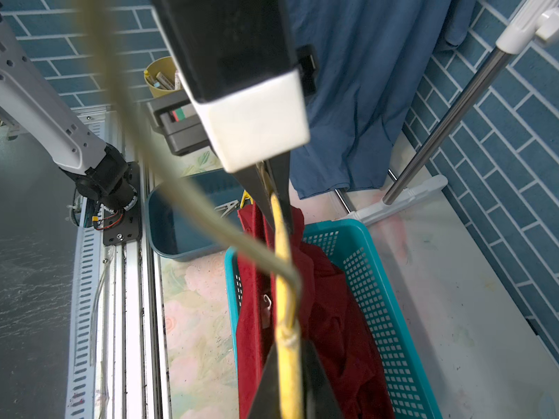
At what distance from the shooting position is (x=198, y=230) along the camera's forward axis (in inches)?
20.73

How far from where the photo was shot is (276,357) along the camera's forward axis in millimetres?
78

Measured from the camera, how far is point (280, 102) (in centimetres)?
7.4

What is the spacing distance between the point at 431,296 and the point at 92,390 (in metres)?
0.652

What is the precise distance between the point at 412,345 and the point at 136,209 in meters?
0.588

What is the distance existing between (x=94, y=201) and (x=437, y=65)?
0.857 metres

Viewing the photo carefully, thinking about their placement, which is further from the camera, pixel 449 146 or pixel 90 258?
pixel 449 146

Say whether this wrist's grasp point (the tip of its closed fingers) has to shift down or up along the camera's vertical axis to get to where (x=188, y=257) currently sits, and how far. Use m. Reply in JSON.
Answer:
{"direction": "down", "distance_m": 0.035}

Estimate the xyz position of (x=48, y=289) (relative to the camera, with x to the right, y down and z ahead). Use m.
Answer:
(-0.439, 0.144, 0.459)

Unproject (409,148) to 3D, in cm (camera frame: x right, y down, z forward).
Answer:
(37.7, -16.2, 67.3)

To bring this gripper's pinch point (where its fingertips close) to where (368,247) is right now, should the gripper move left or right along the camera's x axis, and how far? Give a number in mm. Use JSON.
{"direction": "right", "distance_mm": 156}

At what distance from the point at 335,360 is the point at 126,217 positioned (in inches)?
19.46

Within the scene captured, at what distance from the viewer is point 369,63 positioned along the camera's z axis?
0.516 m

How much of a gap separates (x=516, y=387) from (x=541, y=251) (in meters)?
0.246

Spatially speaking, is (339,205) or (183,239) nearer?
(183,239)

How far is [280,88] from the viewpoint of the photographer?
0.072 meters

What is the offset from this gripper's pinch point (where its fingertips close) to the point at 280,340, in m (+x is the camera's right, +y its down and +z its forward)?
(-0.003, -0.014, -0.018)

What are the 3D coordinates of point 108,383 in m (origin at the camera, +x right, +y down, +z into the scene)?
(-0.286, 0.273, 0.395)

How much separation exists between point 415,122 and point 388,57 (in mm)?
238

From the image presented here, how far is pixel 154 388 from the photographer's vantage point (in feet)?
1.294

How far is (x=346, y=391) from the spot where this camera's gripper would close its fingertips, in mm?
284

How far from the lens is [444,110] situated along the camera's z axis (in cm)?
57.5

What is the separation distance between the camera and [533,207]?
437 millimetres

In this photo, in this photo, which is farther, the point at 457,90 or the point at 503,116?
the point at 457,90

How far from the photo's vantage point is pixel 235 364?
415mm
